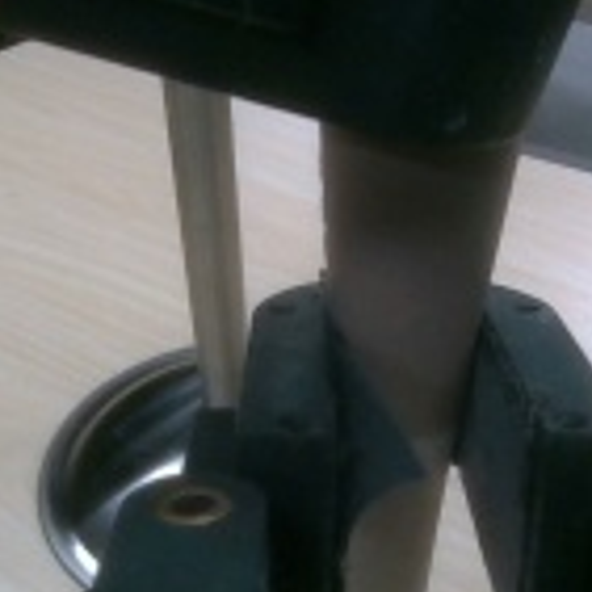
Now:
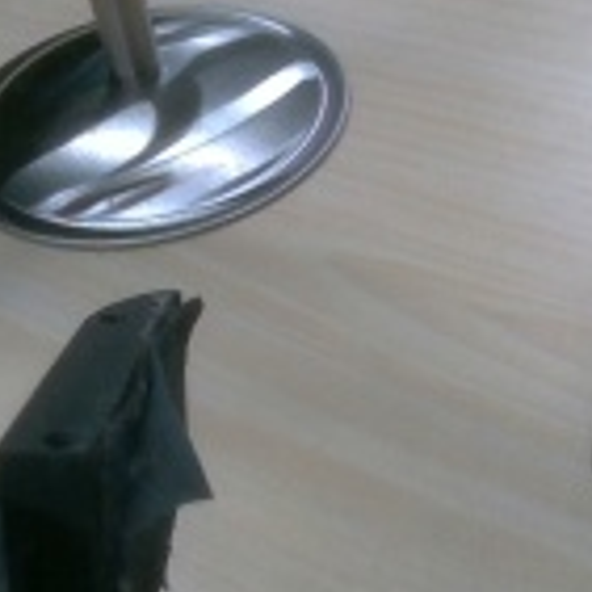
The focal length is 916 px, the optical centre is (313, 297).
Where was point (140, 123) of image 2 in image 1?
hidden
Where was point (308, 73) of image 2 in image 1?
hidden
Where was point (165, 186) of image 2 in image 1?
hidden
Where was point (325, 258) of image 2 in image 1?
out of view
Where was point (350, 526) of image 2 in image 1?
out of view
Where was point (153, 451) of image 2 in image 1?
on the gripper
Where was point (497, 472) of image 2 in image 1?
out of view
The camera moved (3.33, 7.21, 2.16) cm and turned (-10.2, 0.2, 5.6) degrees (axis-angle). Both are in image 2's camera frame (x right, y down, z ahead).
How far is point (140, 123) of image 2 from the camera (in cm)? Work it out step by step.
Match in image 1: hidden, so can't triangulate
Depth by eye ≈ 32.7 cm
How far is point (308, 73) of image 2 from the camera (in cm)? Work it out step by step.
Match in image 1: hidden, so can't triangulate
Depth by eye ≈ 34.0 cm
